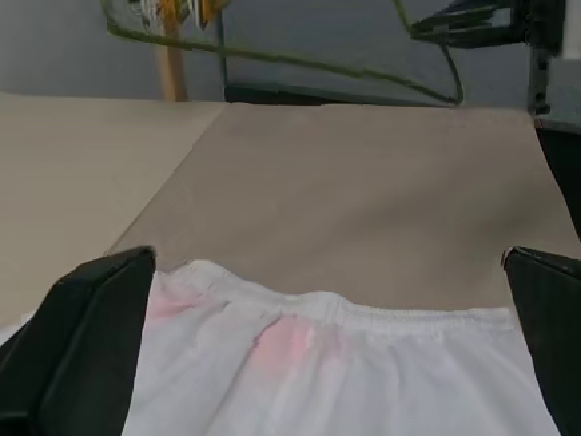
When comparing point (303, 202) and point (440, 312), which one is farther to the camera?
point (303, 202)

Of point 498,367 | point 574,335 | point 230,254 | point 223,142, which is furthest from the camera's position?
point 223,142

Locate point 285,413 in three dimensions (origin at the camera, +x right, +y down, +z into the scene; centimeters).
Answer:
(-0.3, 10.9, 29.0)

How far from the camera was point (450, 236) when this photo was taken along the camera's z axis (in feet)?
1.477

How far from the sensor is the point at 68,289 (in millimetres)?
76

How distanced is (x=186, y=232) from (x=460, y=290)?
0.786ft

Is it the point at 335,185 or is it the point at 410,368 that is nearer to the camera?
the point at 410,368

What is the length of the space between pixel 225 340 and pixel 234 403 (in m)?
0.049

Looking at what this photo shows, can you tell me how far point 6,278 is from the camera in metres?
0.427

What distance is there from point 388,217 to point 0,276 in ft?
1.106

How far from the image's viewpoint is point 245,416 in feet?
0.945

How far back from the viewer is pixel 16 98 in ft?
2.719

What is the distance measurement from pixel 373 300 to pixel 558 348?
305mm

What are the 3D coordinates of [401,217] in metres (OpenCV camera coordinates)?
(0.099, 0.000, 0.479)

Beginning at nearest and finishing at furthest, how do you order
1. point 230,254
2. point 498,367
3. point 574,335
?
point 574,335 → point 498,367 → point 230,254

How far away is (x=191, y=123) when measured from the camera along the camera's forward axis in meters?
0.707

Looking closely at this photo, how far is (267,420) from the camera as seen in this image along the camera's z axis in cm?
28.7

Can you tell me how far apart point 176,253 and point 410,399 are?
0.236 meters

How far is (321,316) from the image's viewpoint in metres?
0.349

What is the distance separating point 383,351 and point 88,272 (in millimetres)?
270

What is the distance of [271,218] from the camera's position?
49.0 centimetres

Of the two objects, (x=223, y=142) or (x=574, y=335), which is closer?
(x=574, y=335)

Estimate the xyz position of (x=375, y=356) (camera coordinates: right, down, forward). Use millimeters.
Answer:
(52, 85, 323)
